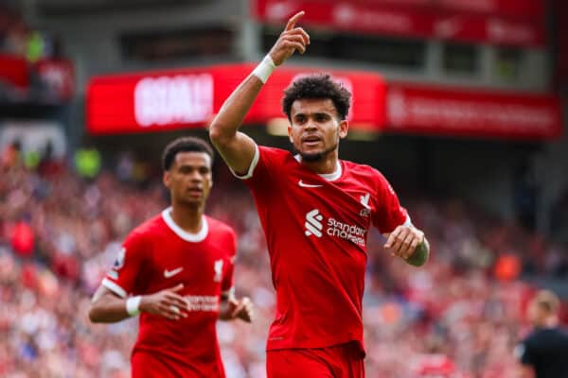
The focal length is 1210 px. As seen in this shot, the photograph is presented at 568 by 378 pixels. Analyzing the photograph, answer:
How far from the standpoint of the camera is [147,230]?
822 centimetres

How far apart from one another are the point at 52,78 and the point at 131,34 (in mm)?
2734

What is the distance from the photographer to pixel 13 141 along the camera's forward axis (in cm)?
2728

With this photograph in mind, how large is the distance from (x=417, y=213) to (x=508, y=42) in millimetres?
5677

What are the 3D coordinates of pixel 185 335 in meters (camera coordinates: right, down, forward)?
(-0.66, 0.98, 8.09)

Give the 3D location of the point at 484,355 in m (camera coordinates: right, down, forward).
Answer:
(3.65, 3.04, 22.08)

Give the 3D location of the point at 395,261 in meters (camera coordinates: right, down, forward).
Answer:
(2.44, 1.59, 26.64)

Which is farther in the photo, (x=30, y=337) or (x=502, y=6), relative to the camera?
(x=502, y=6)

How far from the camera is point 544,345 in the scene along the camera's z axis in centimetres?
1061

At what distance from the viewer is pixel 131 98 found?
28391 mm

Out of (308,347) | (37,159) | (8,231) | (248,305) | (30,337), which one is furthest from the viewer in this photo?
(37,159)

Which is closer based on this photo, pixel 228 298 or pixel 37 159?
pixel 228 298

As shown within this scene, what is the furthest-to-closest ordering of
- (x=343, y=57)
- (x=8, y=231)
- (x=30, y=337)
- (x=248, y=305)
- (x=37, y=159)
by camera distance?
(x=343, y=57), (x=37, y=159), (x=8, y=231), (x=30, y=337), (x=248, y=305)

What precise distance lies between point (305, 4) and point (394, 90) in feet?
11.2

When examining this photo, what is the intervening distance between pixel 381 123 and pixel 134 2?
6676 millimetres

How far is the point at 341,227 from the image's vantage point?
670 cm

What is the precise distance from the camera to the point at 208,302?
27.0 feet

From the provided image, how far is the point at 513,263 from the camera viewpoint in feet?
98.5

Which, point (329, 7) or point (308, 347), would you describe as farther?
point (329, 7)

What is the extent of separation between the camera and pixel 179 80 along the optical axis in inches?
1089

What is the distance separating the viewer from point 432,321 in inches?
979

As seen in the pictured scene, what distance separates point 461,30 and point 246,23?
22.2 feet

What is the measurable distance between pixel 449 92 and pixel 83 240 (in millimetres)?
14192
